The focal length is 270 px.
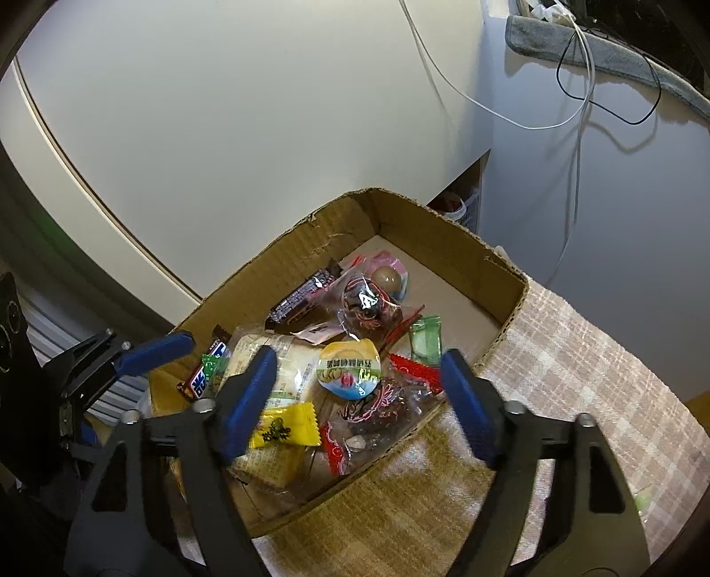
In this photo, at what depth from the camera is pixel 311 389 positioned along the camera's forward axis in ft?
0.54

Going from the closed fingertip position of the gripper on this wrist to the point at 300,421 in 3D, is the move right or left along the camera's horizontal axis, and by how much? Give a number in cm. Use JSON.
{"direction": "left", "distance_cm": 3.5}

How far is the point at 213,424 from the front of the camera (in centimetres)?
6.5

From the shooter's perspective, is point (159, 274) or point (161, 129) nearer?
point (161, 129)

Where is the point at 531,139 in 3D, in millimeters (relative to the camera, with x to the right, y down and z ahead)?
(362, -294, 426)

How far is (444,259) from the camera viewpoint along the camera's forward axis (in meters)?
0.21

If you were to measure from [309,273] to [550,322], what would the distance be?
0.21m

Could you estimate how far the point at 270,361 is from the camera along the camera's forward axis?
0.340ft

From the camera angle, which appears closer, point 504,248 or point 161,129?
point 161,129

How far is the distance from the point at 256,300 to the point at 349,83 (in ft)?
0.82

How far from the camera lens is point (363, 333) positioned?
0.18m

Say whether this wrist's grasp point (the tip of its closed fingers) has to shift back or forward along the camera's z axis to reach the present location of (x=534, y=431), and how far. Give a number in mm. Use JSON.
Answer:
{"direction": "back", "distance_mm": 75}

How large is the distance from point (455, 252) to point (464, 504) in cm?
18.3

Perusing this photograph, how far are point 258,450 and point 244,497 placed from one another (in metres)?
0.07

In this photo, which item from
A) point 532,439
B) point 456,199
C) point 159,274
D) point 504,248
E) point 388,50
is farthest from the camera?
point 504,248

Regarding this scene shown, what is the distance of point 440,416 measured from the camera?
16.8 cm

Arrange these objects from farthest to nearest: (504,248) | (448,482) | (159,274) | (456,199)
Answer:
(504,248), (456,199), (159,274), (448,482)

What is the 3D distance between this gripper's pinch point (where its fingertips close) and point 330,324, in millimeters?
74

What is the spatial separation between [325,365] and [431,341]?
0.252ft

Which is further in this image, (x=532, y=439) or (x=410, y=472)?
(x=410, y=472)

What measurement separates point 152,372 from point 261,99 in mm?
262

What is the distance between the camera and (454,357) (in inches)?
3.96

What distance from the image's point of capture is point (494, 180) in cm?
58.8

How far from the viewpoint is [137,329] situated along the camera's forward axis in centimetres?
32.9

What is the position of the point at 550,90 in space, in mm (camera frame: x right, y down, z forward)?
(353, -346, 308)

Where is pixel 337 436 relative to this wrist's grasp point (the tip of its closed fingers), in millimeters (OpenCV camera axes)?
(-13, 59, 19)

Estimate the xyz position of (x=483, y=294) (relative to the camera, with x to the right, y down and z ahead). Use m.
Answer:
(0.094, 0.010, 0.188)
